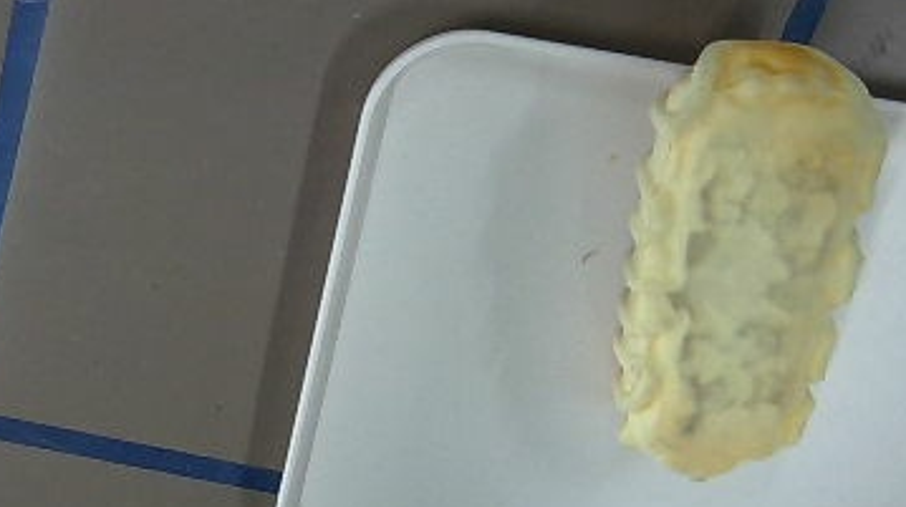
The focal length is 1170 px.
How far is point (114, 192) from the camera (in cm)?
38.1
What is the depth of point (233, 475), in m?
0.424
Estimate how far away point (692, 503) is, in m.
0.439
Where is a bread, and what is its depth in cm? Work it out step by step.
Pixel: (760, 167)
Opposite edges: (635, 236), (852, 284)
Size in the image = sqrt((852 - 635)^2 + (284 - 236)^2) = 222 px
Real size: about 6.6 cm
Distance from the camera = focal length * real size / size in the image = 1170 * 6.6 / 222 = 34.8 cm
